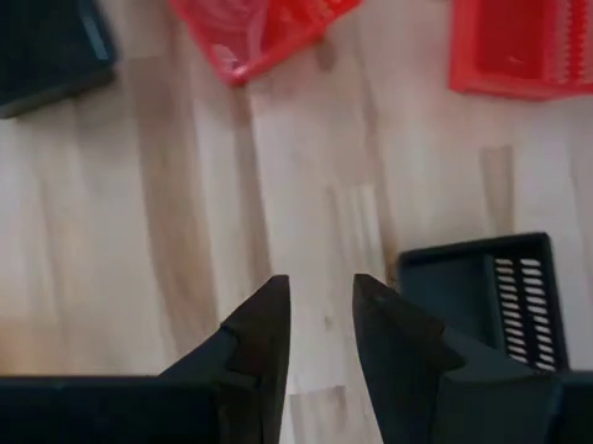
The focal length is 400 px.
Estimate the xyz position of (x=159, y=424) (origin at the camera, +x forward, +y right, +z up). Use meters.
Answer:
(0.036, -0.012, -0.018)

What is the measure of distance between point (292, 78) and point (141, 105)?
0.384 feet

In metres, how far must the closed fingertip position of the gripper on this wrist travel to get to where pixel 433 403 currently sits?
0.050

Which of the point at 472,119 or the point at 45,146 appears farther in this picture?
the point at 472,119

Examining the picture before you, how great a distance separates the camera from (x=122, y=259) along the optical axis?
29.0 cm

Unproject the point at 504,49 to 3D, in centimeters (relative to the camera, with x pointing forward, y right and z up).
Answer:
(34.0, 17.6, 14.6)

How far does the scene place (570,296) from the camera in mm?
339

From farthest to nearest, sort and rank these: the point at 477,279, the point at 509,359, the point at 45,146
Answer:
the point at 477,279 → the point at 45,146 → the point at 509,359

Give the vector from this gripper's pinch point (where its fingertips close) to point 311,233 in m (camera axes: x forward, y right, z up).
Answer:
(0.202, 0.003, 0.011)

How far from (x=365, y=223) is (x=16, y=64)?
28.5 cm

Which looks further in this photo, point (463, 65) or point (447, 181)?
point (447, 181)

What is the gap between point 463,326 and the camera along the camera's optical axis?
322 millimetres

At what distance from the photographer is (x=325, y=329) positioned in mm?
308

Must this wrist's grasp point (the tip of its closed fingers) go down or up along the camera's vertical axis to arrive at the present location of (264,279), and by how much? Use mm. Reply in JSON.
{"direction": "down", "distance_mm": 24}

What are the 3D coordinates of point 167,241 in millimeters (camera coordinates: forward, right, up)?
(296, -96, -14)

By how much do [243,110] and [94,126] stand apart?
111mm

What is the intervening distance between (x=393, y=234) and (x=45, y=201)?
0.863 ft

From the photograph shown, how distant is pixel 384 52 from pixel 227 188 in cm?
16.9

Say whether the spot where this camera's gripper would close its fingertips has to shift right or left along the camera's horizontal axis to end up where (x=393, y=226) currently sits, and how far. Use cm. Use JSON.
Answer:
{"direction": "right", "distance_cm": 6.9}

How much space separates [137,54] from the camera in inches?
11.80

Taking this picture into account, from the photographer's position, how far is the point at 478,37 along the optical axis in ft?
1.106

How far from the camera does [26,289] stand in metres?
0.280

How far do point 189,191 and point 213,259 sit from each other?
0.054 meters

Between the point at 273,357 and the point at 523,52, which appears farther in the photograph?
the point at 523,52

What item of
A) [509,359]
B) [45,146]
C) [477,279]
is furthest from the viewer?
[477,279]

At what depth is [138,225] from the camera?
0.293m

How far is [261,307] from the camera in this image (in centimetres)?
8.3
